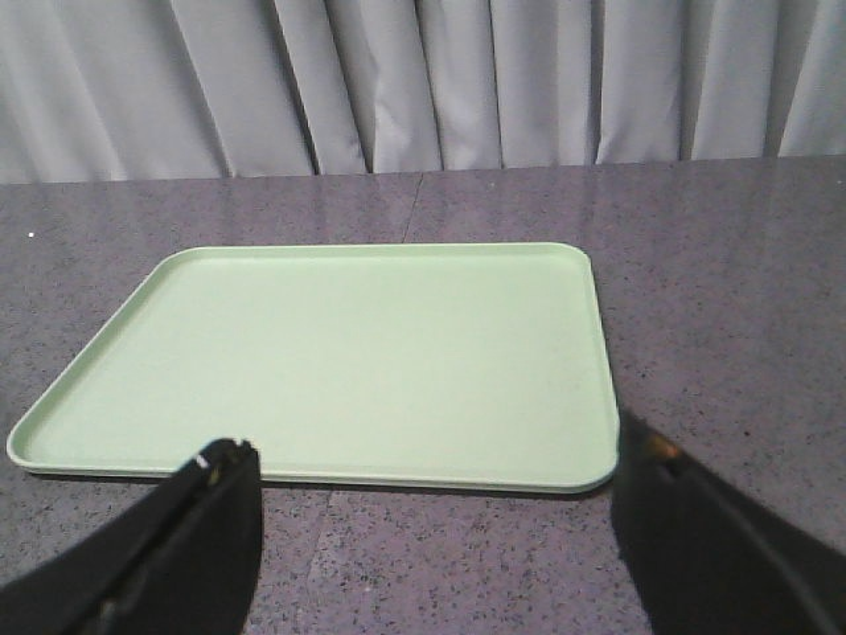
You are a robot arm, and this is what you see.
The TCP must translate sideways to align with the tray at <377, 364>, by 3.4 centimetres to the left.
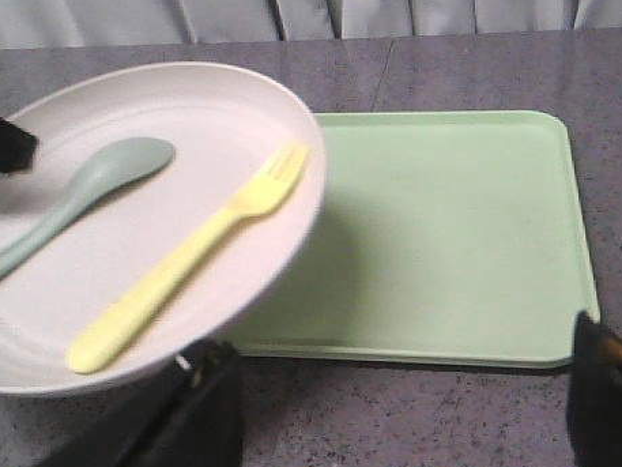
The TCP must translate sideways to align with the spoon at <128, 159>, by 15.8 centimetres to the left.
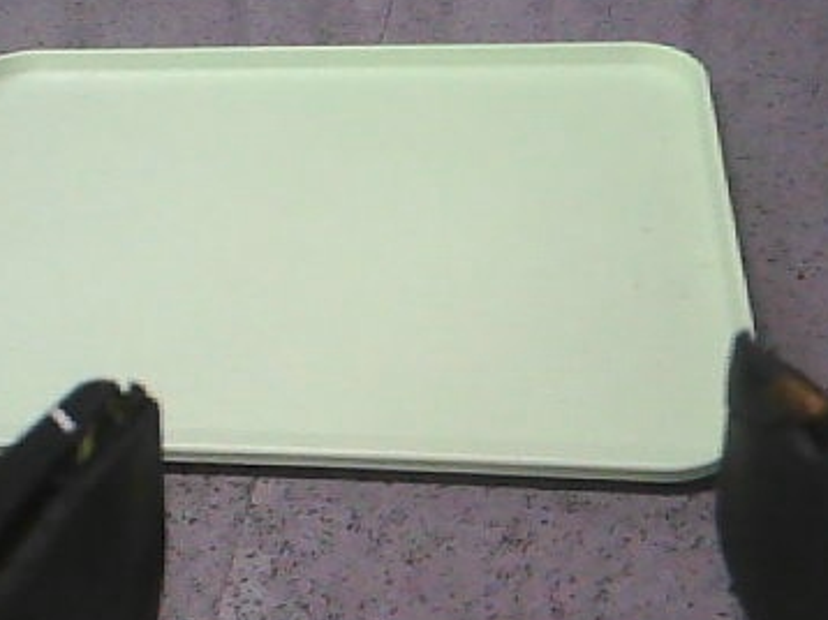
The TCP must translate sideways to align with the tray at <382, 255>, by 1.6 centimetres to the left.
